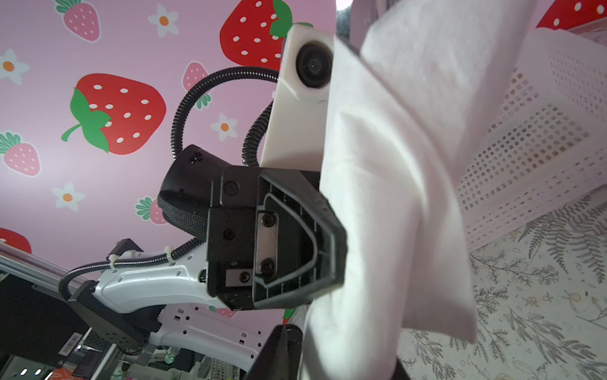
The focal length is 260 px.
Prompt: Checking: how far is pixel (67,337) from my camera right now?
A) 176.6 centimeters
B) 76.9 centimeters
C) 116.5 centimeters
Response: B

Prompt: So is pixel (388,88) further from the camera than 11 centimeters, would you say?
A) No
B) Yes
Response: A

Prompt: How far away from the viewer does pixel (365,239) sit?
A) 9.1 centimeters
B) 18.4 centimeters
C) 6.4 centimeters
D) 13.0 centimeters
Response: C

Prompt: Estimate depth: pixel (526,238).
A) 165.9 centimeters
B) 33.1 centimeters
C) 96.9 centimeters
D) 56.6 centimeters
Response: B

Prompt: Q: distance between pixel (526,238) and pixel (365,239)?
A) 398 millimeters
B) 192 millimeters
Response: A

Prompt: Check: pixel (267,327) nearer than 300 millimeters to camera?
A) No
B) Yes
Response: A

